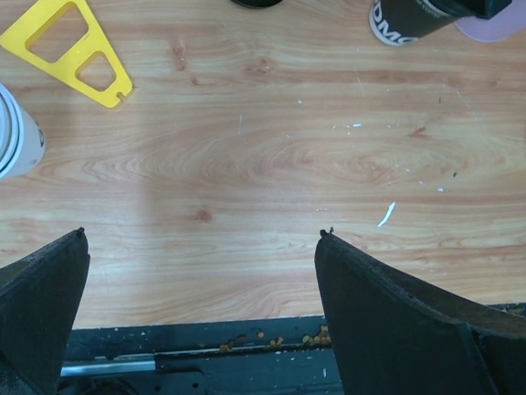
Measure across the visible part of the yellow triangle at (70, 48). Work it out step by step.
Actual span: about 12.5 cm
Opposite edges: (31, 6), (120, 101)
Span in the image = sqrt((120 - 31)^2 + (101 - 6)^2) = 130 px
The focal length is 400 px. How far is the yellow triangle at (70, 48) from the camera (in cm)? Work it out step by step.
Distance from the camera = focal length * actual span / span in the image = 400 * 12.5 / 130 = 38.5 cm
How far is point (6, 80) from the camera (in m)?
0.396
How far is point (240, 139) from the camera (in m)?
0.425
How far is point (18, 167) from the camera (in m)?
0.324
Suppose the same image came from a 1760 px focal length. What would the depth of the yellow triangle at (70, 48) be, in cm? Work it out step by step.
Distance from the camera = focal length * actual span / span in the image = 1760 * 12.5 / 130 = 169.2 cm
